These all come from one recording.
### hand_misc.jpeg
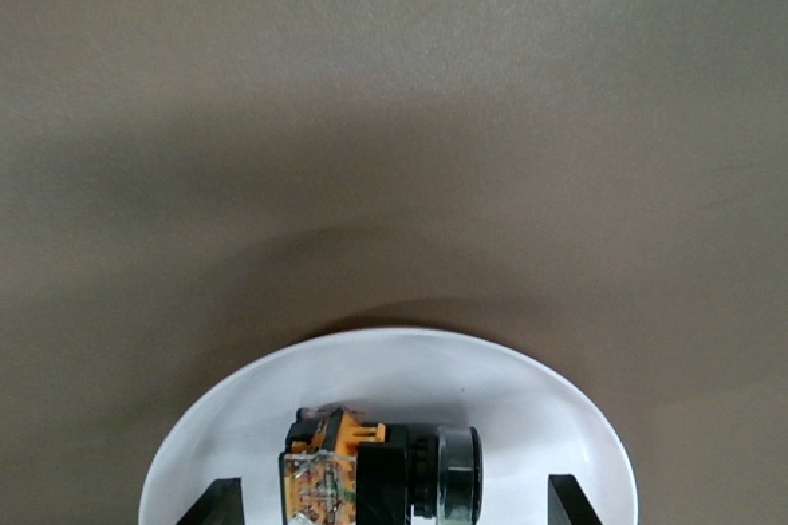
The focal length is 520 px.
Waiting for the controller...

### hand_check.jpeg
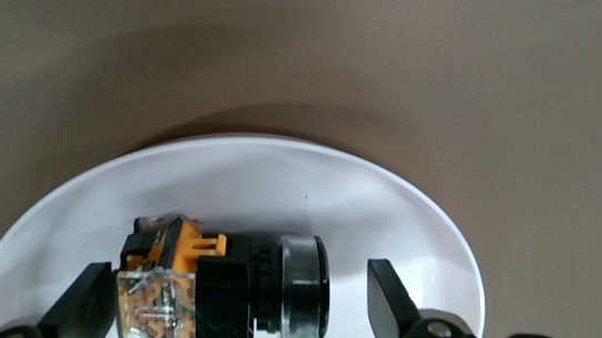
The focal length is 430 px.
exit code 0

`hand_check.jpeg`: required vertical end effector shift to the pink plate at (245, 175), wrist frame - 4 centimetres up.
